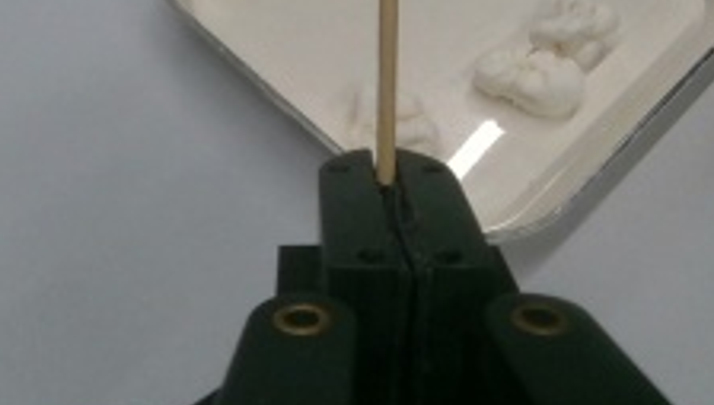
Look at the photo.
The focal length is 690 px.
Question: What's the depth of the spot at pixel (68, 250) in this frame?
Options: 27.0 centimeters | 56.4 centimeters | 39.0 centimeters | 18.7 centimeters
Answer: 18.7 centimeters

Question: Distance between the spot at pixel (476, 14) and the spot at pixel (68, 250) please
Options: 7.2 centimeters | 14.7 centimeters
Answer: 14.7 centimeters

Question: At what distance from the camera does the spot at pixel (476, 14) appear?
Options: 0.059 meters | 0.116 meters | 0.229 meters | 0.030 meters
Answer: 0.229 meters

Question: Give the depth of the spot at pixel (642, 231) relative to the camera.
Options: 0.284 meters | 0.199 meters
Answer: 0.199 meters

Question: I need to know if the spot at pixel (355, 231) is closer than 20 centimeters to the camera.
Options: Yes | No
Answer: Yes

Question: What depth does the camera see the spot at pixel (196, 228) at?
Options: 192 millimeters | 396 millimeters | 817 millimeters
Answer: 192 millimeters

